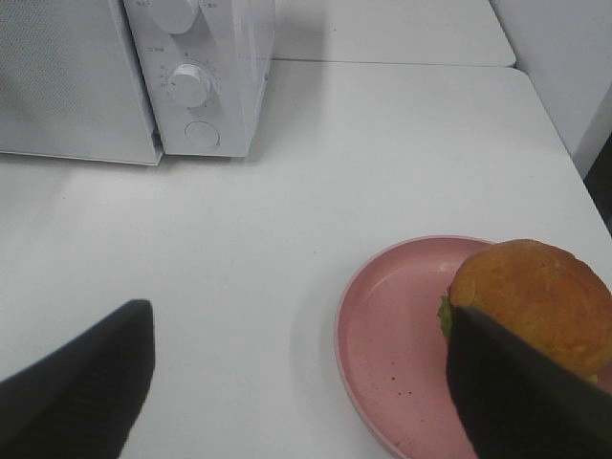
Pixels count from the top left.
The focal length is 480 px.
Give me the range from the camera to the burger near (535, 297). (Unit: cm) 29.4 cm
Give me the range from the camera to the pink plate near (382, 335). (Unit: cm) 38.1 cm
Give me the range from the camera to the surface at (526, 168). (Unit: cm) 53.5 cm
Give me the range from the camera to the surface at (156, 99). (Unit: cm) 47.8 cm
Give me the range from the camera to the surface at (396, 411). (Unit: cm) 34.0 cm
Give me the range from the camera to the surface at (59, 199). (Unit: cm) 49.8 cm
